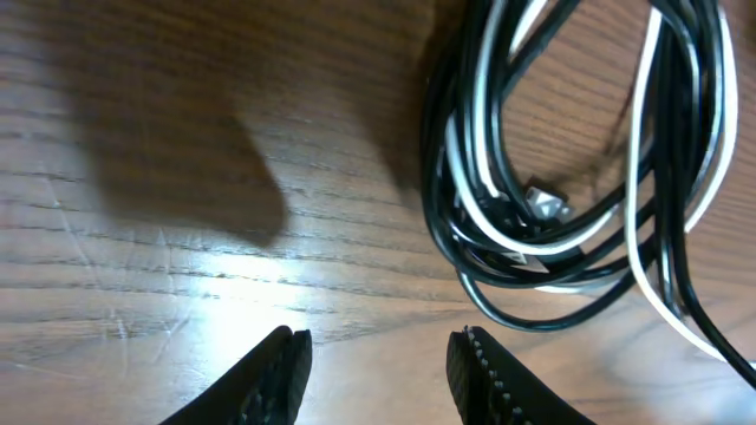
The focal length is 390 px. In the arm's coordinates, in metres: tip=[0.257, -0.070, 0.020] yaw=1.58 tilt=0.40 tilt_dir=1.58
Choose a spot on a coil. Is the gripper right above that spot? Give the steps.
Coil: pixel (455, 224)
Where the gripper would land: (337, 275)
Gap right in the picture ≈ 0.034 m
Gap up in the picture ≈ 0.018 m
Picture right, in the arm's axes = (cos(yaw), sin(yaw)) = (cos(1.58), sin(1.58)) = (-0.009, 1.000)
Picture up, in the arm's axes = (-sin(yaw), cos(yaw)) = (-1.000, -0.009)
Move = gap right × picture right + gap up × picture up = 0.034 × (-0.009, 1.000) + 0.018 × (-1.000, -0.009) = (-0.018, 0.034) m
New position = tip + move = (0.257, -0.070) + (-0.018, 0.034) = (0.239, -0.036) m
Distance to move = √((-0.018)² + 0.034²) = 0.038 m
Lined up (within 0.02 m)? 0.038 ≥ 0.02, so no
